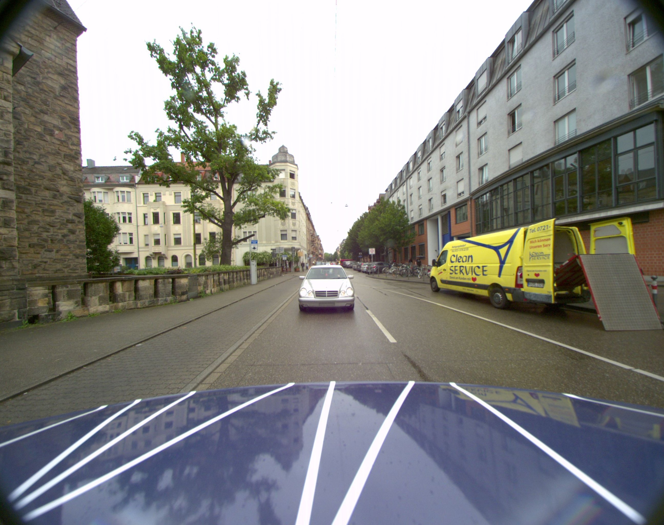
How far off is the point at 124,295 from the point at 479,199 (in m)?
25.0

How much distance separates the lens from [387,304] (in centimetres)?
892

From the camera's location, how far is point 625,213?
419 inches

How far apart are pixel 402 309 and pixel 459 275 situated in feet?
10.2

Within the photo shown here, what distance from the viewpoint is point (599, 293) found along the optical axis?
16.6 feet

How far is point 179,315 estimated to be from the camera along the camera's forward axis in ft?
24.7

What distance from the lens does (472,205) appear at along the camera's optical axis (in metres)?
22.8

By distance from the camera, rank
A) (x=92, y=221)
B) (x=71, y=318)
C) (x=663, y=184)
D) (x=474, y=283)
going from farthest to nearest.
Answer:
1. (x=92, y=221)
2. (x=663, y=184)
3. (x=474, y=283)
4. (x=71, y=318)

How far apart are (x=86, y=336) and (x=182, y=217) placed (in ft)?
136

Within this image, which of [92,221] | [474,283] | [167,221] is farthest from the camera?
[167,221]

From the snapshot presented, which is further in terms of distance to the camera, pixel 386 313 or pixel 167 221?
pixel 167 221

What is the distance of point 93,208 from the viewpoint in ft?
42.2

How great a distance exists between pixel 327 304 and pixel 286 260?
3418cm

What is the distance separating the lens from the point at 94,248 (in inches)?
478

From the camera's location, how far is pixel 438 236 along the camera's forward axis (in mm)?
32764

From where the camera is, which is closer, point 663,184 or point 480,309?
point 480,309

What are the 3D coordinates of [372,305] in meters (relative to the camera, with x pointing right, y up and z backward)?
(1.47, -1.54, -8.80)

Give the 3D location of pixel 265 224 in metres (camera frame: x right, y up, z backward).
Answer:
(-11.62, 7.02, -40.12)

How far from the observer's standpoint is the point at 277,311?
8180 mm

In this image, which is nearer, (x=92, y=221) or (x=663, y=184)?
(x=663, y=184)

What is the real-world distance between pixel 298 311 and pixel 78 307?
6.08 metres

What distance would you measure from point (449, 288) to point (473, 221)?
53.4ft

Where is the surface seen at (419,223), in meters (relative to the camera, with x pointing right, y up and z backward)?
(13.36, 6.47, -36.05)
